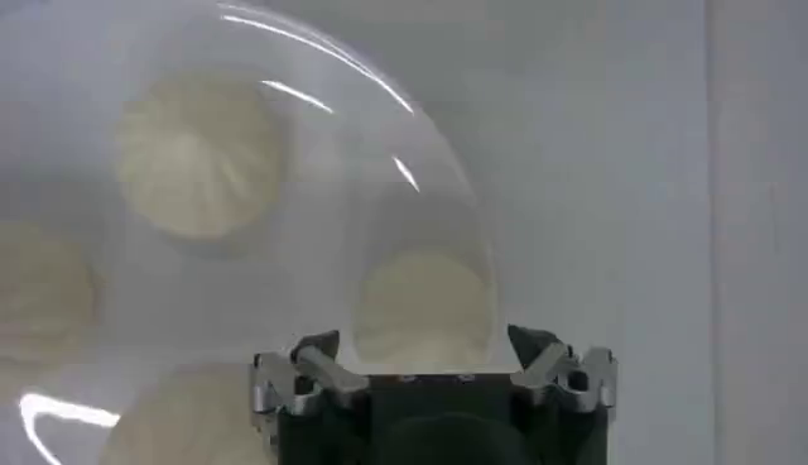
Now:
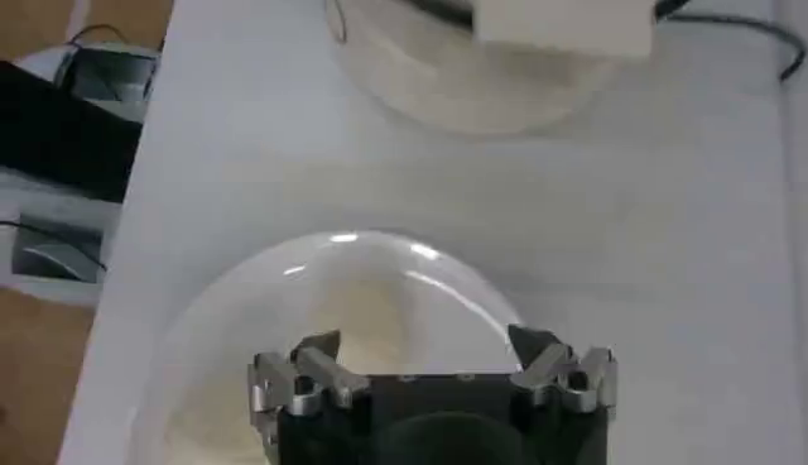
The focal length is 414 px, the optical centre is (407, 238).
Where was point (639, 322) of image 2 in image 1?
[569, 152]
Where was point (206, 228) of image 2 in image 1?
out of view
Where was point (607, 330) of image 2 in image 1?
[536, 160]
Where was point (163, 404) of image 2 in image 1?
out of view
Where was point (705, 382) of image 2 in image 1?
[632, 216]
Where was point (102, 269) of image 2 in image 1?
out of view
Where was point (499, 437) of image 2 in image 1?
on the gripper
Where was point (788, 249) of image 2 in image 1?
[706, 79]
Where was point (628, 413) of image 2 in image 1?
[558, 254]
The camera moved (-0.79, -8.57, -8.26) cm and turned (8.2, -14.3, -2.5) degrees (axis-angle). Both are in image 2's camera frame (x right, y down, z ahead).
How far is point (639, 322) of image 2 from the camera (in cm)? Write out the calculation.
Match in image 1: (569, 152)
Lens distortion: small
Without the rotation = (569, 152) rotated by (-8.2, 14.3, 2.5) degrees = (702, 215)
Shift in y = 215 − 322 = -107 px
Pixels from centre = 215 − 238 = -23 px
Depth = (focal length × move down − pixels from centre × move ahead) / shift = (414 × (-8.57) − (-23) × (-8.26)) / (-107) = (-3547.98 − 189.98) / (-107) = -3737.96 / (-107) = 34.9 cm
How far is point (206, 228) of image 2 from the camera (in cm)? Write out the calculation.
Match in image 1: out of view, so can't triangulate
Estimated depth ≈ 33.9 cm
